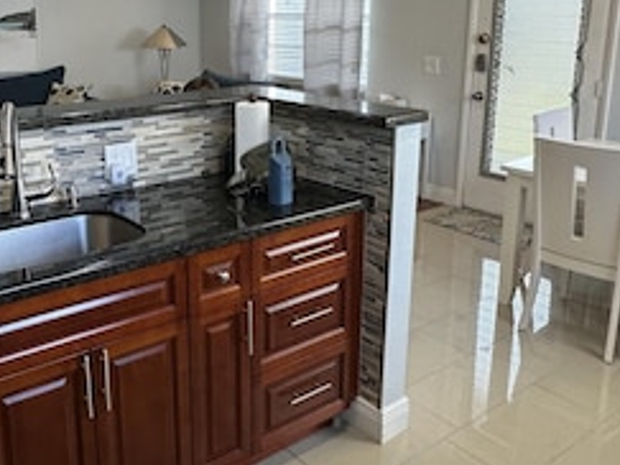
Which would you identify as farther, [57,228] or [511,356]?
[511,356]

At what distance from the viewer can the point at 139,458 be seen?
186cm

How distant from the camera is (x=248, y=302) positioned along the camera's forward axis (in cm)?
198

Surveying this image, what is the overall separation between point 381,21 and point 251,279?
12.3ft

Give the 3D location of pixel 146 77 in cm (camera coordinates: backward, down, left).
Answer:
(-673, -165, 176)

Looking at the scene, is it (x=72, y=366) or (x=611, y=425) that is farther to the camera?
(x=611, y=425)

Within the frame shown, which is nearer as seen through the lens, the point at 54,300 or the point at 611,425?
the point at 54,300

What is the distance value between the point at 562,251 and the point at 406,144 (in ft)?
4.51

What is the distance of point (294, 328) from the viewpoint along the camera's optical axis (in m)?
2.16

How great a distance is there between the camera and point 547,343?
3.25m

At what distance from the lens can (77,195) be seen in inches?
81.8

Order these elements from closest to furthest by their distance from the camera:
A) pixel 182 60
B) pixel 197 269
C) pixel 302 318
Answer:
pixel 197 269, pixel 302 318, pixel 182 60

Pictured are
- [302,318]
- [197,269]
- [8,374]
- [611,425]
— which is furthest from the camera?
[611,425]

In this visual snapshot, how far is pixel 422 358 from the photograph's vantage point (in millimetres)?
3041

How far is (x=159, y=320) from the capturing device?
177cm

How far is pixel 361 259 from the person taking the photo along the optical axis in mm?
2292

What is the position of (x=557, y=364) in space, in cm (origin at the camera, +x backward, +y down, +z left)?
(-308, 54, -103)

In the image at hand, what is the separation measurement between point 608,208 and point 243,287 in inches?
69.8

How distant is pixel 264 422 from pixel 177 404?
1.25 feet

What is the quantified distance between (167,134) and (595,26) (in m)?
2.97

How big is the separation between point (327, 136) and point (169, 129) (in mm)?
552

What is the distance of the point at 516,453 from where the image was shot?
2491 mm

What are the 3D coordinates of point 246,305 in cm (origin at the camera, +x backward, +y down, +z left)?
(-198, 21, 20)
